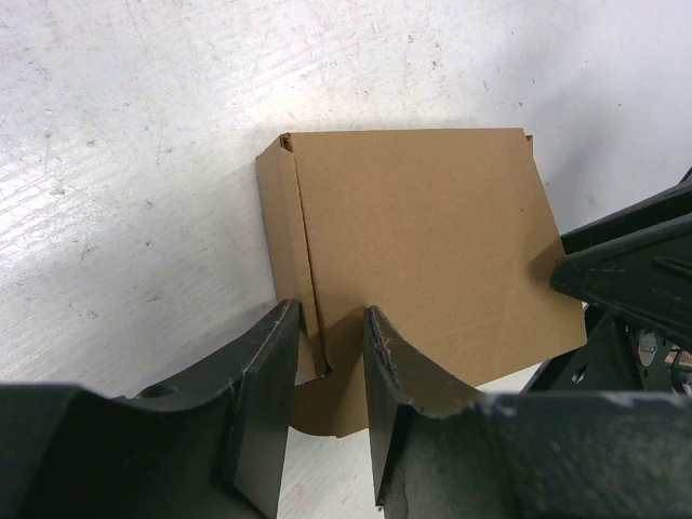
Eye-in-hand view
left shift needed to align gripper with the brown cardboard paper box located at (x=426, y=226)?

no

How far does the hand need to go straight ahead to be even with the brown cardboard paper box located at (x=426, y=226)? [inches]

1.3 in

